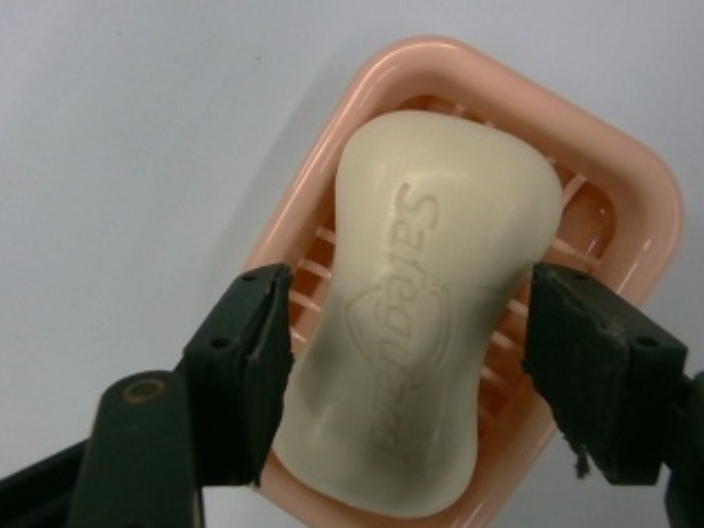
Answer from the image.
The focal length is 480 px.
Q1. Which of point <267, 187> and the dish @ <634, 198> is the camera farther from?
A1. Point <267, 187>.

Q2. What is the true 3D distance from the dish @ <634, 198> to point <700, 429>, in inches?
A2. 2.5 inches.

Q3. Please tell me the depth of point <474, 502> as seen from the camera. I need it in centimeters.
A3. 11.4 centimeters.

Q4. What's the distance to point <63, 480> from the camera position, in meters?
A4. 0.064 meters.

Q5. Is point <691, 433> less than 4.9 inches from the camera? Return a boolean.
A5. True

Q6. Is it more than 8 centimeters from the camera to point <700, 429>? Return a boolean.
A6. False

